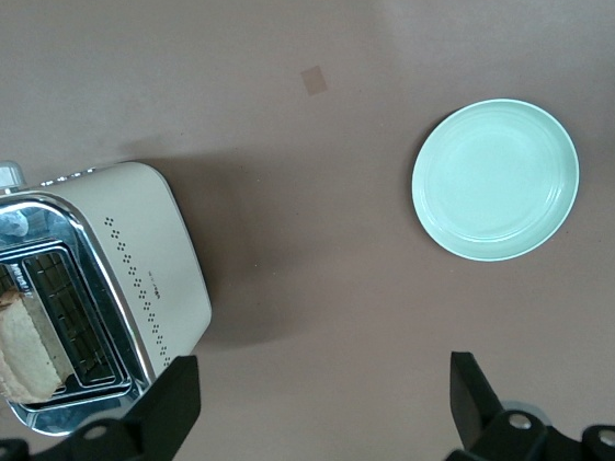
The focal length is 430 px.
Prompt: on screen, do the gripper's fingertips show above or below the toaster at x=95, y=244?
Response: The gripper's fingertips appear below the toaster at x=95, y=244 in the 2D image.

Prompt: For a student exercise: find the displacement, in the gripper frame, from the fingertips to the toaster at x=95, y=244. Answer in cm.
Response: 22.1 cm left, 0.6 cm up and 21.3 cm forward, gripper frame.

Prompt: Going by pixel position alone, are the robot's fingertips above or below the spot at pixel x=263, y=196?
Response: In the camera image, the robot's fingertips are below the spot at pixel x=263, y=196.

